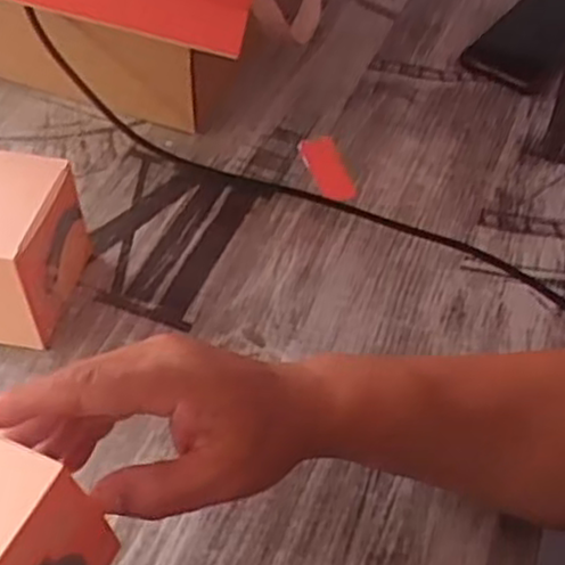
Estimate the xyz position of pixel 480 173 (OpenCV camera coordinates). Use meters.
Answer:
(0.156, -0.086, 0.660)

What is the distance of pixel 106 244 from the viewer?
60.1cm

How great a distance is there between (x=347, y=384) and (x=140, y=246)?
238 millimetres

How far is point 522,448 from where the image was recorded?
438 mm

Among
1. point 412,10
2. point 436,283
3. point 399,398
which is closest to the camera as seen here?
point 399,398

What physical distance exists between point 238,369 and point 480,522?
0.177 m

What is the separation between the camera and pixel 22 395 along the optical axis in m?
0.356

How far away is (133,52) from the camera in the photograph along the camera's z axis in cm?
62.4

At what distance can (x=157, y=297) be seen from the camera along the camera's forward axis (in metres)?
0.571

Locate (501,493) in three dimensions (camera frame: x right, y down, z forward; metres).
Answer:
(0.116, 0.112, 0.445)

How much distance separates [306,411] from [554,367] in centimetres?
15.2

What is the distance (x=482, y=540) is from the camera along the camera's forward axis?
1.516 feet

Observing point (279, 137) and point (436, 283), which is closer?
point (436, 283)

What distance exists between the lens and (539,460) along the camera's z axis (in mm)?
440

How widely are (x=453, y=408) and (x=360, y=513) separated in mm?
92

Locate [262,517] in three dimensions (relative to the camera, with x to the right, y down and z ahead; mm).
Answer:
(-11, 131, 471)

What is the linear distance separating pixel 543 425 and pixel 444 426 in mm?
55

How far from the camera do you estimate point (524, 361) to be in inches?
18.34

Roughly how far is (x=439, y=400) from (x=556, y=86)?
417 mm

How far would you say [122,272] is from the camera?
587mm

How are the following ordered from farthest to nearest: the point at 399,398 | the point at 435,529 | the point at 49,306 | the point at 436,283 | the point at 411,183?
the point at 411,183, the point at 436,283, the point at 49,306, the point at 435,529, the point at 399,398

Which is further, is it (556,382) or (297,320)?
(297,320)

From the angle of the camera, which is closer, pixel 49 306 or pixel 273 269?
pixel 49 306
